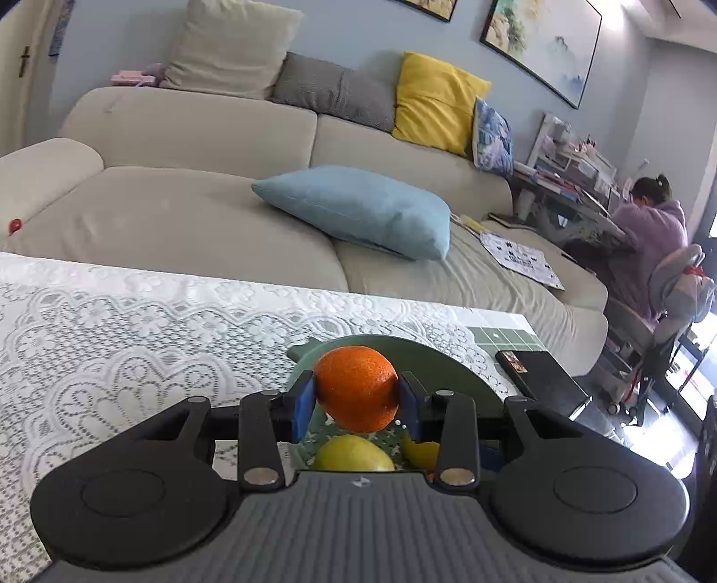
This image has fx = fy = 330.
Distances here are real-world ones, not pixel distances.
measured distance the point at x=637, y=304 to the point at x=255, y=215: 153.3 cm.
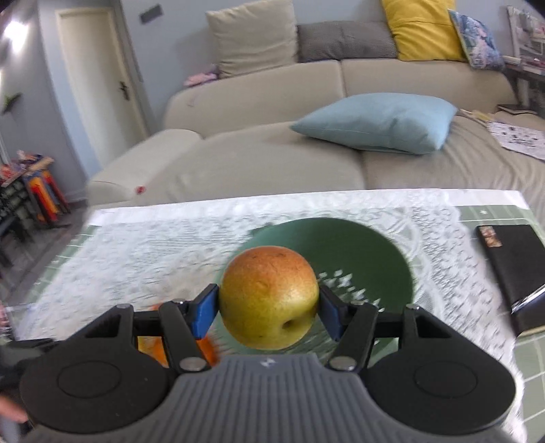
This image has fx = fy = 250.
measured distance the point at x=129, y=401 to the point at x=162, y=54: 175.4 cm.
